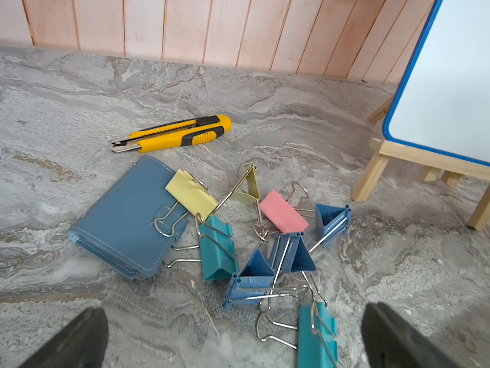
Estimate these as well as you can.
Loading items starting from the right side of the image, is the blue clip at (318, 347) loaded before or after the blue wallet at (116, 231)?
Before
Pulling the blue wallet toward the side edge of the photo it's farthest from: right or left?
Right
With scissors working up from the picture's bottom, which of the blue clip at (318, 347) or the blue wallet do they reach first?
The blue clip
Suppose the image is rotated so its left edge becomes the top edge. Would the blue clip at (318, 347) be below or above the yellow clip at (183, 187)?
Below
